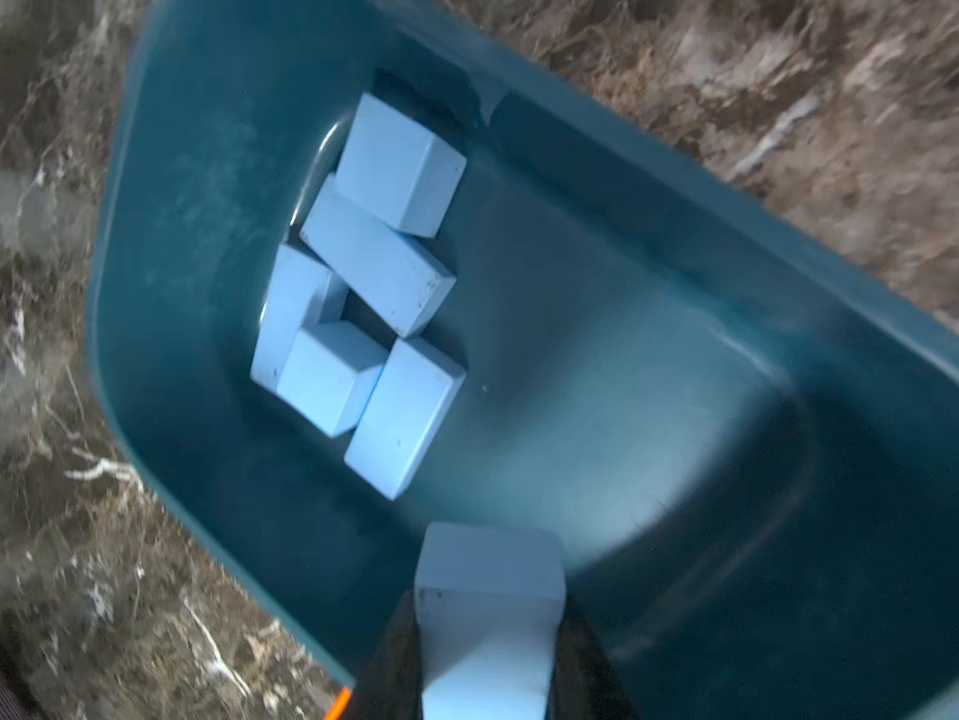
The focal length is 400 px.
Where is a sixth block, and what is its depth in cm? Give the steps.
Pixel: (488, 561)
Edges: (416, 621), (563, 621)
Span in pixels = 563 − 416 = 147 px
Actual span ≈ 2.9 cm
Depth = focal length × actual span ÷ span in pixels = 400 × 2.9 ÷ 147 = 7.9 cm
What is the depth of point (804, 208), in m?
0.125
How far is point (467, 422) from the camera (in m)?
0.171
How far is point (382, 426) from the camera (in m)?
0.167
